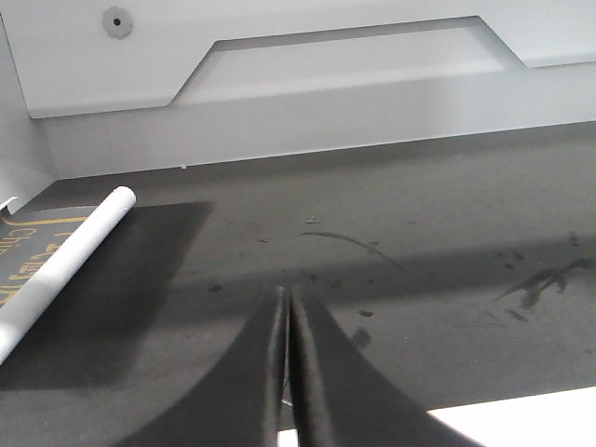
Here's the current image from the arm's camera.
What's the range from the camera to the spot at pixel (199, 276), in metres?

Approx. 0.518 metres

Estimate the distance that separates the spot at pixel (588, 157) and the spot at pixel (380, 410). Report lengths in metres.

Approx. 0.877 metres

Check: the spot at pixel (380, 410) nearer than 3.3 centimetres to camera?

No

